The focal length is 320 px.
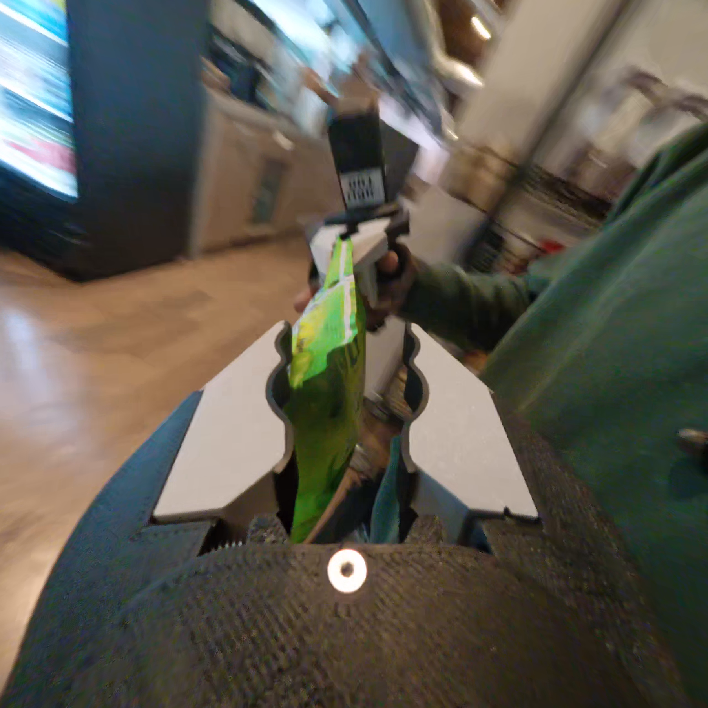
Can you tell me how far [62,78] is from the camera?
1.334 m

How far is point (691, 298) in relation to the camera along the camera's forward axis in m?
0.172

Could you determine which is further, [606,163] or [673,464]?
[606,163]

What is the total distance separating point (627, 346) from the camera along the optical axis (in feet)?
0.611

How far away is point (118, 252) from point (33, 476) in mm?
1331

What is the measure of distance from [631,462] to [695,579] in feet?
0.162

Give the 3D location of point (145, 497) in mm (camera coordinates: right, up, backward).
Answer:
(-43, -29, -64)

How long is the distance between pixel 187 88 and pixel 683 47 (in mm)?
2098

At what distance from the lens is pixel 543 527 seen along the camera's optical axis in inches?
2.38

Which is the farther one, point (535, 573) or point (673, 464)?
point (673, 464)

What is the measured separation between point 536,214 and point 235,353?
5.213 feet

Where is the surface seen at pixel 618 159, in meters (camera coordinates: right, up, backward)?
(0.663, 0.488, -0.808)

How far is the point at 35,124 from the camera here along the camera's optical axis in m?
1.522

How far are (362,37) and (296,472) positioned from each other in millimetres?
6115

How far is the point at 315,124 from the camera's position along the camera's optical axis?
3.447 meters

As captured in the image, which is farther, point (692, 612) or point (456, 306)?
point (456, 306)

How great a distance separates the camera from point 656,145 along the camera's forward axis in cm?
76.4

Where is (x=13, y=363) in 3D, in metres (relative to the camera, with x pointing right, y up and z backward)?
(-1.377, -0.039, -1.252)

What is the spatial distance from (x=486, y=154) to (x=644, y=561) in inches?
40.82

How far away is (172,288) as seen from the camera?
207.3cm

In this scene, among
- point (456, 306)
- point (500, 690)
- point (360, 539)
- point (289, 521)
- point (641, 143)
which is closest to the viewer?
point (500, 690)

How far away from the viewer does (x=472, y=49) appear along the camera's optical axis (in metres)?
4.424

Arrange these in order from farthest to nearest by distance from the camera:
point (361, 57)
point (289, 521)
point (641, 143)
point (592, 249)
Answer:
1. point (361, 57)
2. point (641, 143)
3. point (592, 249)
4. point (289, 521)
